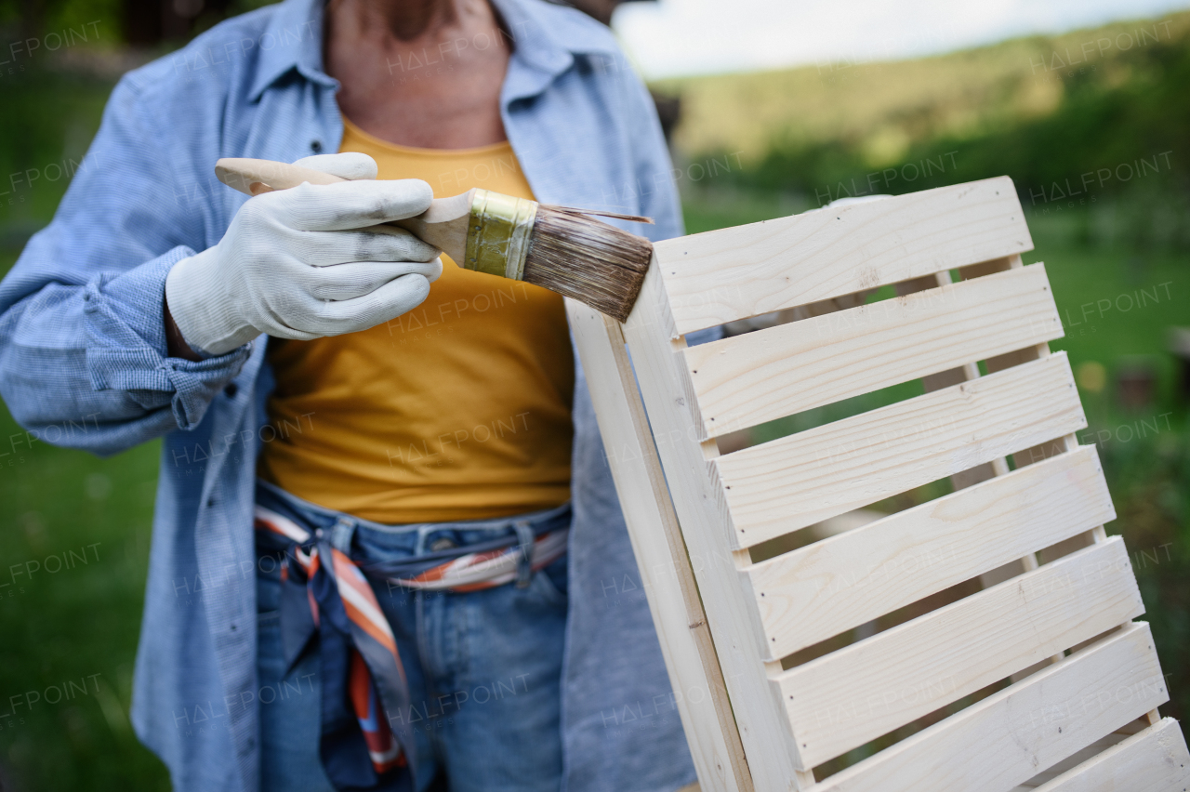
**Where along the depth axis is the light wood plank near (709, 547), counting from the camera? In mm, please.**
572 mm

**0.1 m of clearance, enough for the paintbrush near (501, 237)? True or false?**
True

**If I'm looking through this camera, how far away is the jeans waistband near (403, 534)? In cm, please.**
70.8 cm

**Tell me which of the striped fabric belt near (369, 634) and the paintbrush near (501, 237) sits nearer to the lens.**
The paintbrush

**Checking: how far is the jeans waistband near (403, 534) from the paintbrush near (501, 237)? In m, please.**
0.282 m

